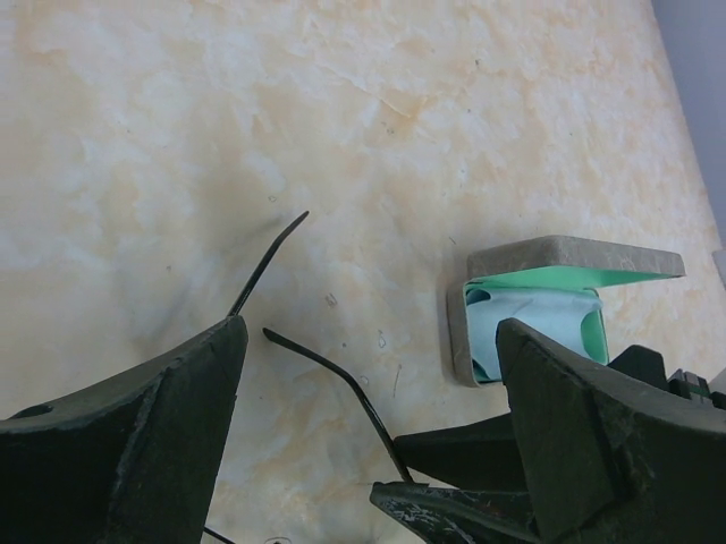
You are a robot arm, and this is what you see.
Query: Sideways adjustment for the light blue cloth at [533, 309]?
(A) right: 11 cm (B) left: 11 cm
Result: A
Query: Would the hand remain short of the light blue cloth at [533, 309] following a 6 cm forward move along its axis?
(A) Yes (B) No
Result: A
Query: Checking: how far is the sunglasses at [370, 407] from my camera right now?
(A) 24 cm (B) 15 cm
Result: A
Query: How should I move, left or right, to get my gripper in line with the case at [567, 260]?
(A) left (B) right
Result: B
Query: how much further forward from the fingertips to the case at [567, 260]
(A) 20 cm (B) 33 cm (C) 12 cm (D) 7 cm
Result: D
